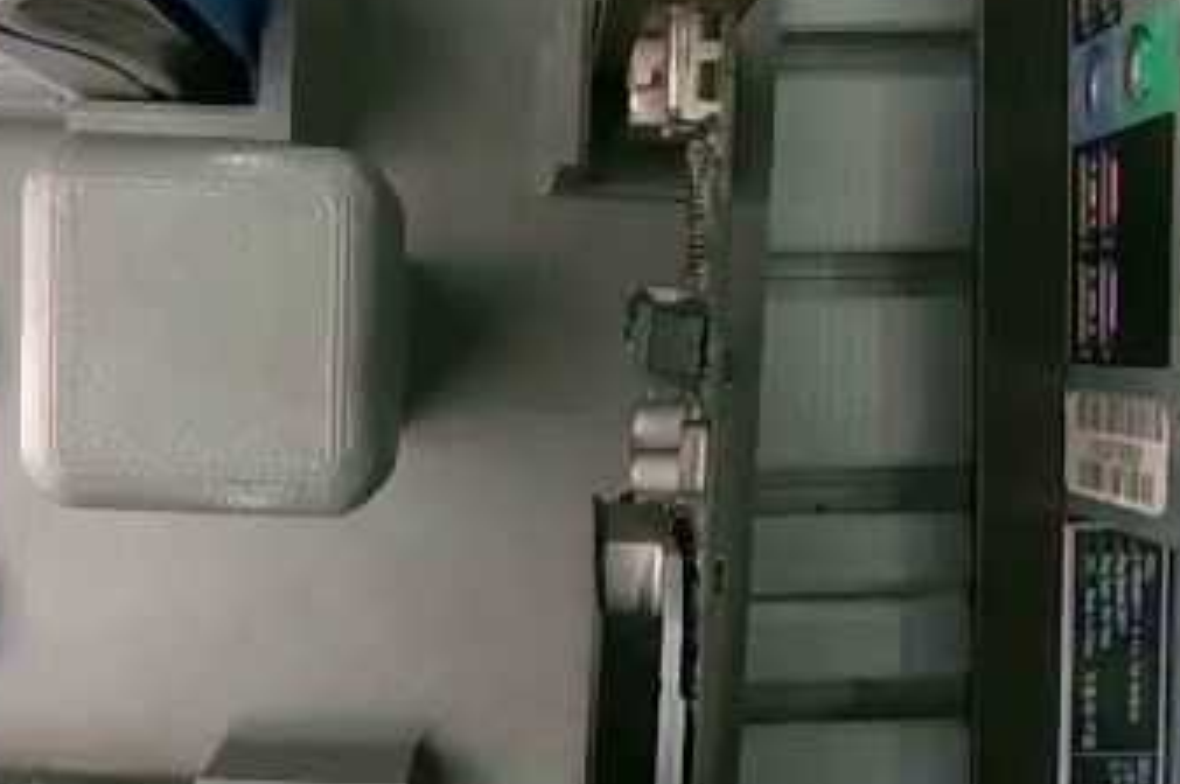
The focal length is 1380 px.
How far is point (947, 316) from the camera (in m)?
0.252
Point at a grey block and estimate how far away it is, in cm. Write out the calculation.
Pixel: (218, 288)
Endpoints: (22, 325), (404, 325)
Apparent size = 404 - 22 = 382 px
Actual size ≈ 3.0 cm
Depth = focal length × actual size / apparent size = 1380 × 3.0 / 382 = 10.8 cm
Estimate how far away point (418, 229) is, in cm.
24.5
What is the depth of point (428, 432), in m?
0.248
